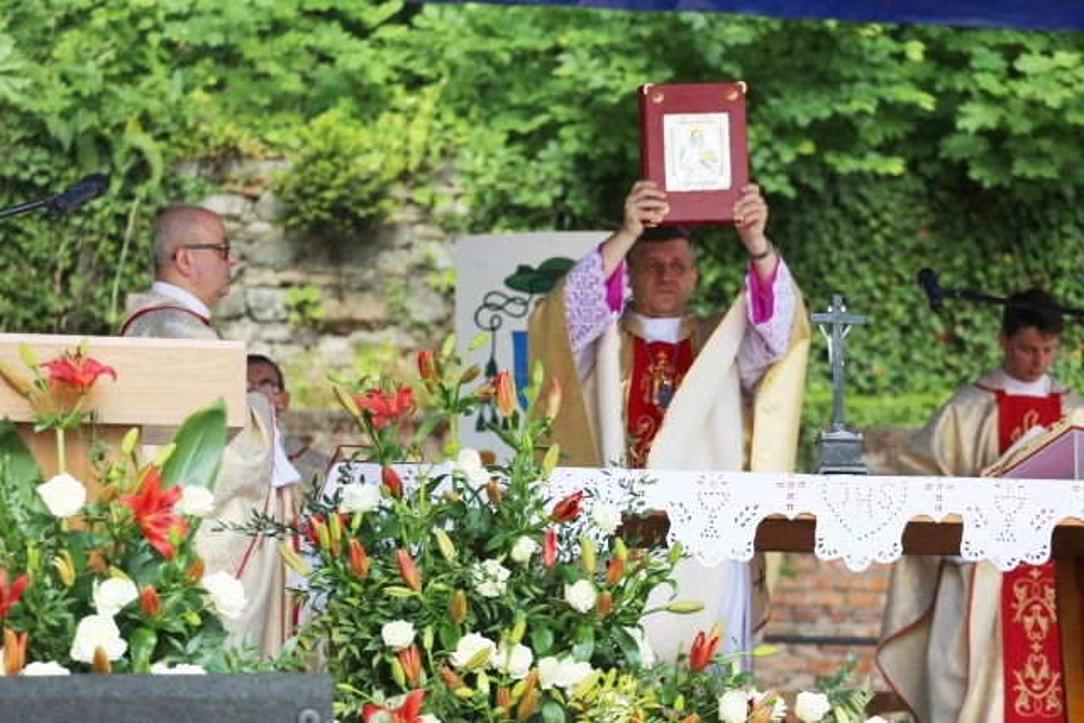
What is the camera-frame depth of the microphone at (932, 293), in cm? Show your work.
Edges: (922, 268), (942, 312)
Real span across the view ≈ 12.5 cm
Apparent span = √((942 - 922)² + (312 - 268)²) = 48 px
Focal length ≈ 3720 px
Depth = focal length × real span / apparent span = 3720 × 12.5 / 48 = 968.8 cm
